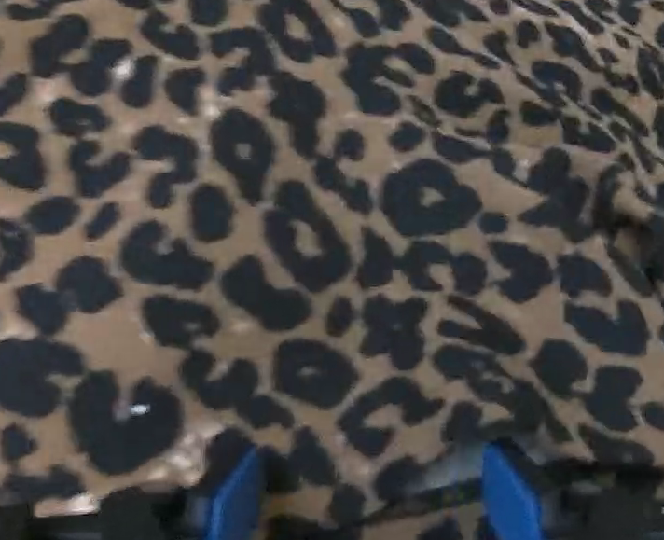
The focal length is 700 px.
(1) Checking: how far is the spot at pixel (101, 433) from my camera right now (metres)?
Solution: about 0.155 metres
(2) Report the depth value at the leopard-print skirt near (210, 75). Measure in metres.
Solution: about 0.205 metres
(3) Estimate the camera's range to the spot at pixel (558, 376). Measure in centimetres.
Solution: about 18.3 centimetres
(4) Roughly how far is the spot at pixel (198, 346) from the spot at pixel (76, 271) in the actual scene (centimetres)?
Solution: about 3.8 centimetres
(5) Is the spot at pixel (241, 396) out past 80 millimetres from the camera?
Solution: yep
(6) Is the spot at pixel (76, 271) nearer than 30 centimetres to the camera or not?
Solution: yep
